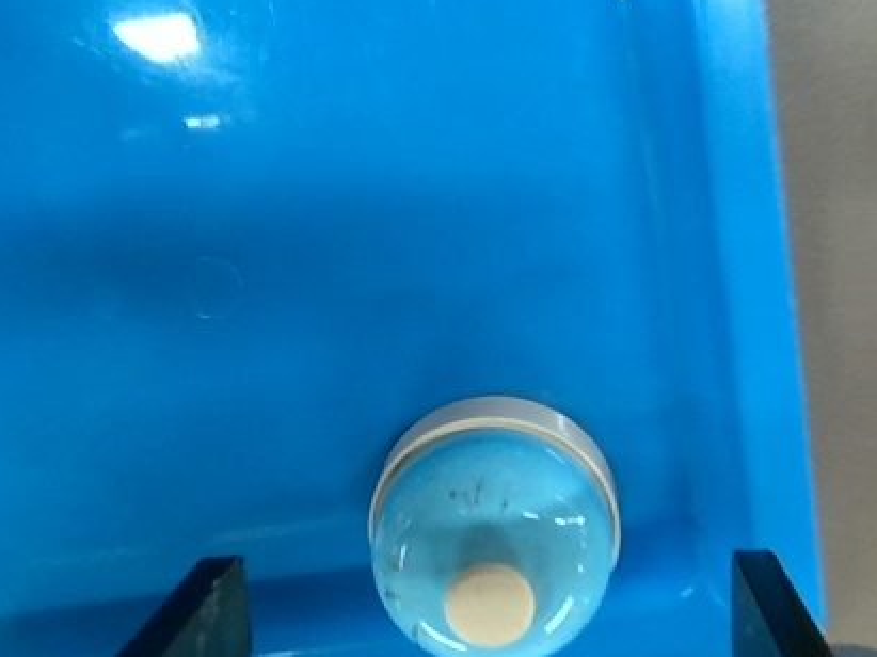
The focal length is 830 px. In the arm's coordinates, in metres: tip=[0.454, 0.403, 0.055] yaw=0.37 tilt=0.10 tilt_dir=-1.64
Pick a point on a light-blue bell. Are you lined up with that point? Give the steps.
Light-blue bell: at (496, 525)
Spot straight below the gripper: (496, 519)
Error right in the image ~ -0.001 m
Error up in the image ~ -0.002 m
Image right, in the arm's axes = (cos(yaw), sin(yaw)) = (cos(0.37), sin(0.37)) = (0.932, 0.362)
Image up, in the arm's axes = (-sin(yaw), cos(yaw)) = (-0.362, 0.932)
Move = error right * image right + error up * image up = -0.001 * (0.932, 0.362) + (-0.002) * (-0.362, 0.932) = (0.000, -0.002) m
Goal = tip + move = (0.454, 0.403) + (0.000, -0.002) = (0.454, 0.401) m
Length of the move = sqrt(0.000**2 + (-0.002)**2) = 0.002 m
Lined up (within 0.02 m)? 0.002 < 0.02, so yes
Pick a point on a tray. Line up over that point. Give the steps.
Tray: at (762, 178)
Spot straight below the gripper: (496, 519)
Error right in the image ~ 0.056 m
Error up in the image ~ 0.075 m
Image right, in the arm's axes = (cos(yaw), sin(yaw)) = (cos(0.37), sin(0.37)) = (0.932, 0.362)
Image up, in the arm's axes = (-sin(yaw), cos(yaw)) = (-0.362, 0.932)
Move = error right * image right + error up * image up = 0.056 * (0.932, 0.362) + 0.075 * (-0.362, 0.932) = (0.025, 0.090) m
Goal = tip + move = (0.454, 0.403) + (0.025, 0.090) = (0.479, 0.493) m
Length of the move = sqrt(0.025**2 + 0.090**2) = 0.093 m
Lined up before the move (within 0.02 m)? 0.093 >= 0.02, so no
